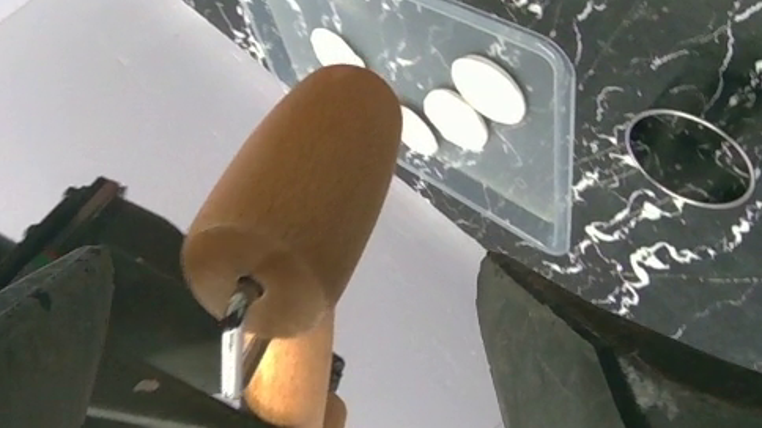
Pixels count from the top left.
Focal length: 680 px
To be in line with the wooden handle at (288, 384), the fingertips should slide 1 millimetre left.
The straight-line distance between the gripper tips and the light-brown wooden cylindrical roller at (288, 213) is 38 millimetres.
